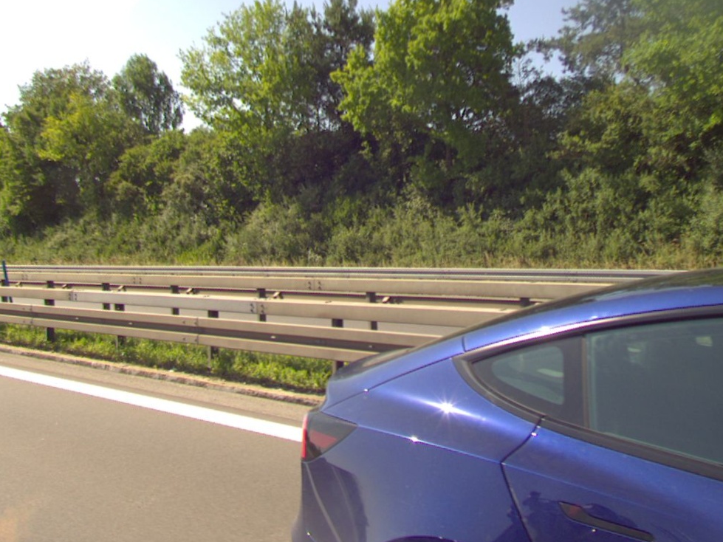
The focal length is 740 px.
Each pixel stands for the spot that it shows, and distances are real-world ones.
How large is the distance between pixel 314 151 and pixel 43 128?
2826 centimetres

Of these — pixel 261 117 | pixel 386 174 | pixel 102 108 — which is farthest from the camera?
pixel 102 108

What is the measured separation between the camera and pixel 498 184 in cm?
2759

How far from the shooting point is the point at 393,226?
30458 millimetres

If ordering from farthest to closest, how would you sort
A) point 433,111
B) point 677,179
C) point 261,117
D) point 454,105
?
1. point 261,117
2. point 433,111
3. point 454,105
4. point 677,179

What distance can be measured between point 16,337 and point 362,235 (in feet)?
64.0

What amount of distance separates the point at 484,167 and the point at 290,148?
1122cm

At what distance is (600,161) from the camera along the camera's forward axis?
1006 inches

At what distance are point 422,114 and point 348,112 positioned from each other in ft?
10.4

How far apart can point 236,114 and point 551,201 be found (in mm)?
17555

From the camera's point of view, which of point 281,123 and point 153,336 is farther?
point 281,123

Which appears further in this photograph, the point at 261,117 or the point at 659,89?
the point at 261,117

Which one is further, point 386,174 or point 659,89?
point 386,174

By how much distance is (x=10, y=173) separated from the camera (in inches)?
2288

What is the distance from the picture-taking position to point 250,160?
37164 millimetres

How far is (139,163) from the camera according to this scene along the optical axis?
4360cm

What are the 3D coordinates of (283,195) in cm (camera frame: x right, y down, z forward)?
(-385, -364, 3617)

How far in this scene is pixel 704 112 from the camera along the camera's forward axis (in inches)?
985

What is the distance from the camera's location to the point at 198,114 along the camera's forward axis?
3736cm

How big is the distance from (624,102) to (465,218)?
703 cm

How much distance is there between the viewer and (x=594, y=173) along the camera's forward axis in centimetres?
2534

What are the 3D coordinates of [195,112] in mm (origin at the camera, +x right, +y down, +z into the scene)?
(-8575, -7938, 37463)

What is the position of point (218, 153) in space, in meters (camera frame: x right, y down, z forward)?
(-7.67, -6.13, 39.27)
